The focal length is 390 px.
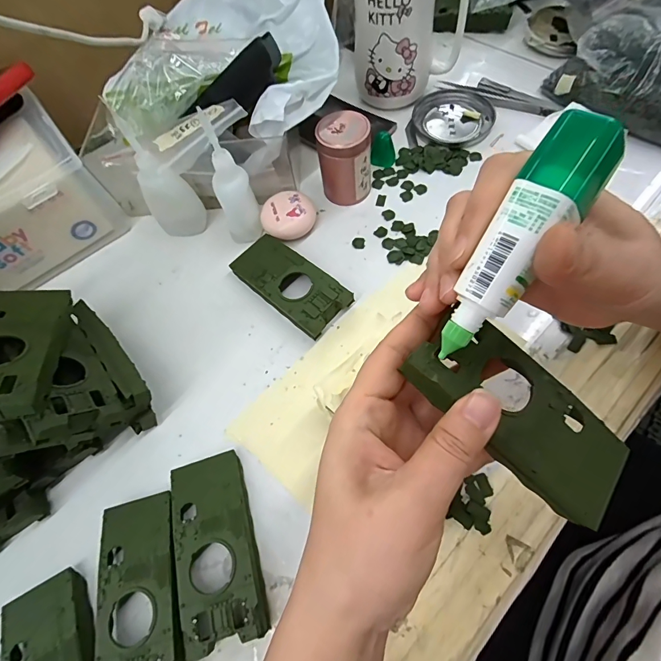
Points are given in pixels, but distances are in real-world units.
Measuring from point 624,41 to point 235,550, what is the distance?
0.506 metres

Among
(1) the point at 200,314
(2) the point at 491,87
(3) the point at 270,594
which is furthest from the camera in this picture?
(2) the point at 491,87

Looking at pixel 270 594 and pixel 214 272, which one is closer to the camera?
pixel 270 594

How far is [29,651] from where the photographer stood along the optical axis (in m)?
0.225

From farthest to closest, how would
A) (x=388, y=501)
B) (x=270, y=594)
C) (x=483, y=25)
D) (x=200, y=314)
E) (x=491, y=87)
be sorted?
(x=483, y=25) → (x=491, y=87) → (x=200, y=314) → (x=270, y=594) → (x=388, y=501)

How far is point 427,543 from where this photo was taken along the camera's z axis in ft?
0.462

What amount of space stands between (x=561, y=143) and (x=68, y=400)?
273 millimetres

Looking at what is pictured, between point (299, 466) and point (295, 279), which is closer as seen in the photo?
point (299, 466)

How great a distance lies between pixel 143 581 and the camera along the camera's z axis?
0.757 feet

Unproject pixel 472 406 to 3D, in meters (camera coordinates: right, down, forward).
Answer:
(0.058, 0.031, 0.158)

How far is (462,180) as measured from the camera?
36.4 centimetres

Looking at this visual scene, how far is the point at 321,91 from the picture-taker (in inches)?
12.41

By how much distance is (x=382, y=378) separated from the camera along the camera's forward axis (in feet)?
0.580

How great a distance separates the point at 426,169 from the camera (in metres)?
0.370

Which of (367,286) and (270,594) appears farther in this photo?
(367,286)

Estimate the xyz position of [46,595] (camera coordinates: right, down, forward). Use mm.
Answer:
(-172, 160, 235)

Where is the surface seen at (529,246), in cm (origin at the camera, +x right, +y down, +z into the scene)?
(7.2, -3.0, 14.1)

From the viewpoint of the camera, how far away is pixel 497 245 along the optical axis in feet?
0.477

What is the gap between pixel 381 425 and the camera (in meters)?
0.169

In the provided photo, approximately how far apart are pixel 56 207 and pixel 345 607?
14.05 inches

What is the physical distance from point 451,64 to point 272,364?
1.146 feet

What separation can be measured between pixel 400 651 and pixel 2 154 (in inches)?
18.02

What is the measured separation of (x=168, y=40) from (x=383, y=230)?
253 millimetres
